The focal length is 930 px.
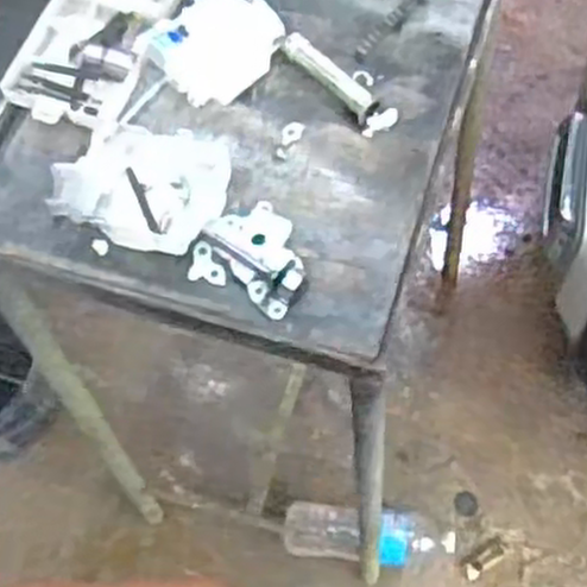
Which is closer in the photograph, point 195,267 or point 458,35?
point 195,267

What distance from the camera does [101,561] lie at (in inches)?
54.94

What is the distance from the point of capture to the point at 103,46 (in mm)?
696

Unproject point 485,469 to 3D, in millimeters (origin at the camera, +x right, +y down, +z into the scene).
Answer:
(288, 264, 1399)

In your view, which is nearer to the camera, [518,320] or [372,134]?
[372,134]

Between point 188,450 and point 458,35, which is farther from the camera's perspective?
point 188,450

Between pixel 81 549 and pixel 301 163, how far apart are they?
0.932 metres

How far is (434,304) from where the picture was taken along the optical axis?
1.521 m

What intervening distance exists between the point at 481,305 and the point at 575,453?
0.910ft

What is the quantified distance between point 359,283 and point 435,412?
84.7cm

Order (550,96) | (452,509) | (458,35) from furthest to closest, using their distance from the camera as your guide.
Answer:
(550,96)
(452,509)
(458,35)

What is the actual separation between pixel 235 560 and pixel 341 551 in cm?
15.0

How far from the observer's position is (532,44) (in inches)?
68.75

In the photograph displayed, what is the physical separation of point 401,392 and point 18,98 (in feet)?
3.012

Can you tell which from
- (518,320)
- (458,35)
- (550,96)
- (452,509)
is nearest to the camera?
(458,35)

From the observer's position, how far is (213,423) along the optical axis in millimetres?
1383

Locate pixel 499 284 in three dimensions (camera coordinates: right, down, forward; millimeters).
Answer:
(342, -15, 1525)

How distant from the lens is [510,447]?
4.631 feet

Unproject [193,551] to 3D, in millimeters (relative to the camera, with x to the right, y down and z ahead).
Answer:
(-141, 366, 1369)

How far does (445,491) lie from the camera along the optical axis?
1382mm

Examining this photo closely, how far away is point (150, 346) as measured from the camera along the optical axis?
1432 millimetres

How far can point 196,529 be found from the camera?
4.506ft

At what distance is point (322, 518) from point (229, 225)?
0.842 meters
